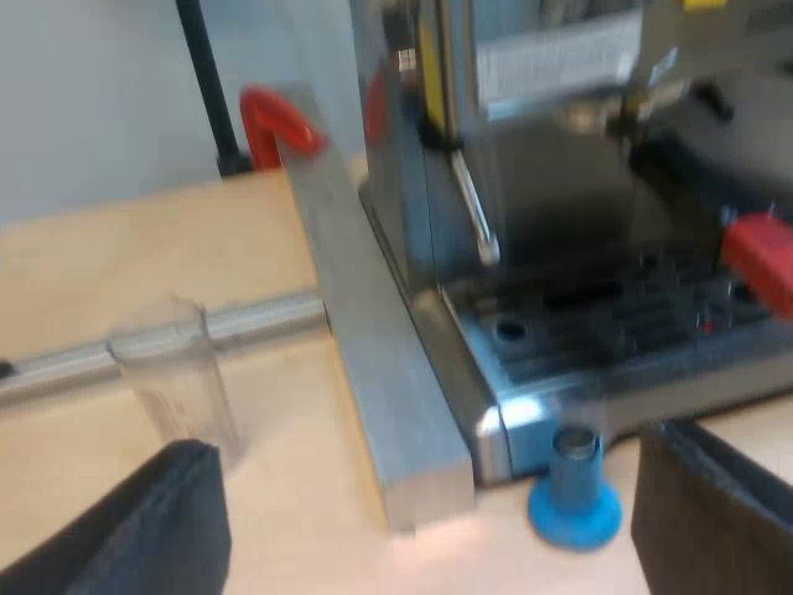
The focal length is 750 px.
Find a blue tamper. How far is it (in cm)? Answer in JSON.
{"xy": [574, 490], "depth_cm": 38.1}
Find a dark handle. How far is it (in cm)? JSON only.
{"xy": [688, 174], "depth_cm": 32.4}
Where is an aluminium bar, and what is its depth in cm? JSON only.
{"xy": [372, 360], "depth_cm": 46.0}
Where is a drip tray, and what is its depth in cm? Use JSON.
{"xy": [607, 322], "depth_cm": 45.5}
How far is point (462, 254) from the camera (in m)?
0.49
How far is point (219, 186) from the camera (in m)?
0.75
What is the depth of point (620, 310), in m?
0.46
